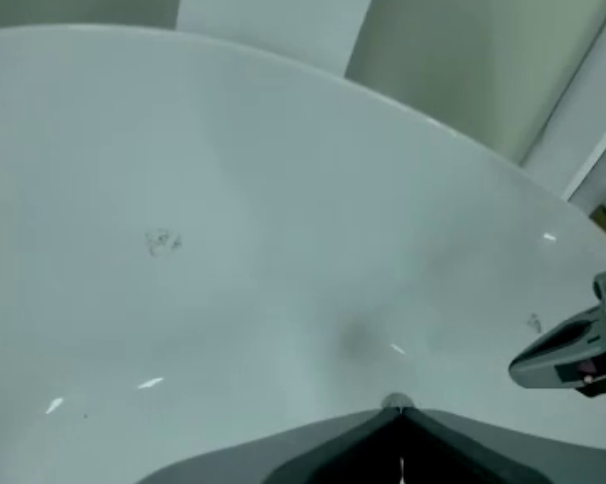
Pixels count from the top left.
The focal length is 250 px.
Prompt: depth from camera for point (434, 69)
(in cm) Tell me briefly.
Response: The depth is 48 cm.

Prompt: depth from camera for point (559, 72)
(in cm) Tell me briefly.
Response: The depth is 48 cm.

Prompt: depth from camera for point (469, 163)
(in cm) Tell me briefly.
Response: The depth is 34 cm.

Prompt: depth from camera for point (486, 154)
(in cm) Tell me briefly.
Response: The depth is 34 cm.

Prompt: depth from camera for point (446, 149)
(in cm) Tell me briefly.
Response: The depth is 33 cm.

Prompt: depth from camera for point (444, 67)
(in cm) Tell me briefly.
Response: The depth is 48 cm.

